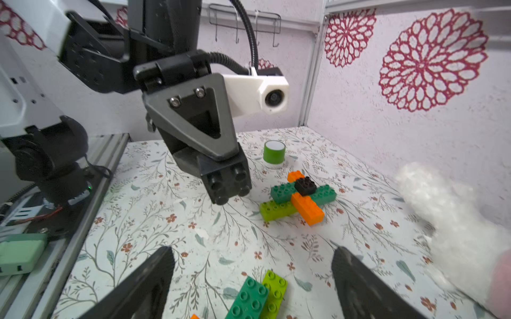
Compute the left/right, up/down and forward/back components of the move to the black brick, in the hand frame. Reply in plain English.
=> 18mm to the left, 20mm up and 36mm forward from the fingertips.
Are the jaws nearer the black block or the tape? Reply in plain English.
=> Nearer: the black block
